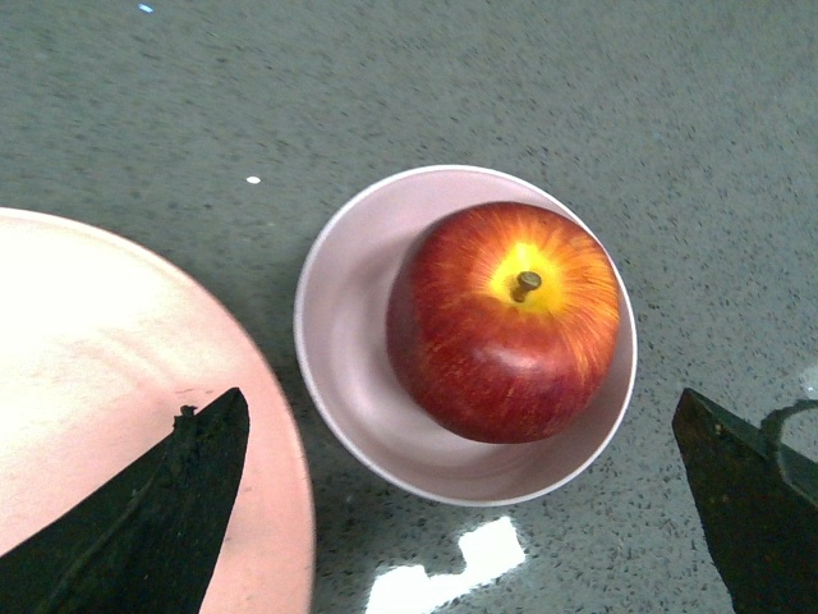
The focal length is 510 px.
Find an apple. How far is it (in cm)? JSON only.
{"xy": [504, 307], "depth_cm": 14.6}
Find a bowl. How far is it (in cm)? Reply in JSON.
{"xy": [355, 255], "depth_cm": 19.2}
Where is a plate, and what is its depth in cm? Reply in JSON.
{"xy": [115, 342], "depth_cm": 18.0}
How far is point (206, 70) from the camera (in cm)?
24.1
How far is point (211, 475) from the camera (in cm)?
8.4
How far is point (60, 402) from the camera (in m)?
0.177
